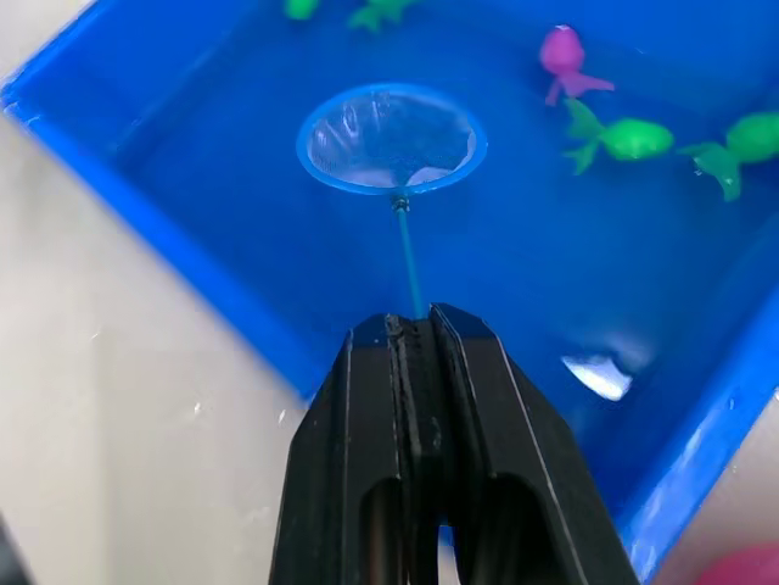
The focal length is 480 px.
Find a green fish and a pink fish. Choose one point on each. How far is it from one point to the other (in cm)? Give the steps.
Green fish: at (631, 139), depth: about 18.1 cm
Pink fish: at (561, 49), depth: about 20.1 cm
Gap in the image plane: about 4.9 cm
Depth gap = 20.1 - 18.1 = 2.0 cm
Distance = sqrt(gap in the image plane^2 + depth gap^2) = sqrt(4.9^2 + 2.0^2) = 5.3 cm
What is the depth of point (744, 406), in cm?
10.0
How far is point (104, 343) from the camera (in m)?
0.26
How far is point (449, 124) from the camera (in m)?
0.19
